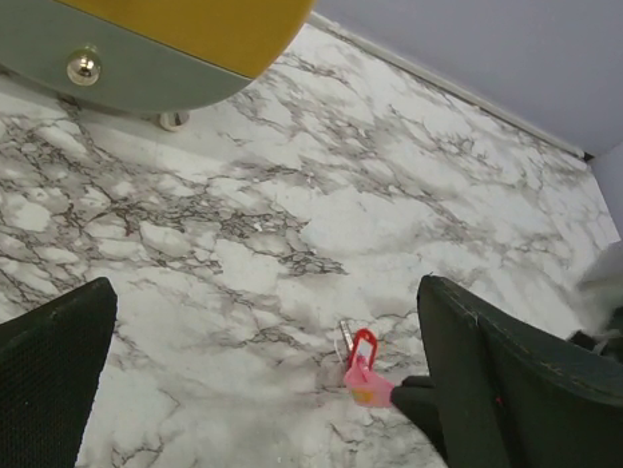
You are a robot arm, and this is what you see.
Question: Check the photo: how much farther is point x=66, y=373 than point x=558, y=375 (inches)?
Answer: 1.3 inches

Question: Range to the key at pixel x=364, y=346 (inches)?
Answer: 17.3 inches

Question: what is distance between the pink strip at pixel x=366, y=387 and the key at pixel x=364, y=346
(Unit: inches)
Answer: 1.7 inches

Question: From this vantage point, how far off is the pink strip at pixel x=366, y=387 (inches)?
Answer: 15.8 inches

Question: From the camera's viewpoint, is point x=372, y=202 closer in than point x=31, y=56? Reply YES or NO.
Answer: NO

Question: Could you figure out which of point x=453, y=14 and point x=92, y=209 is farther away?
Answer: point x=453, y=14

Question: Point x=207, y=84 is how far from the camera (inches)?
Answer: 14.6 inches

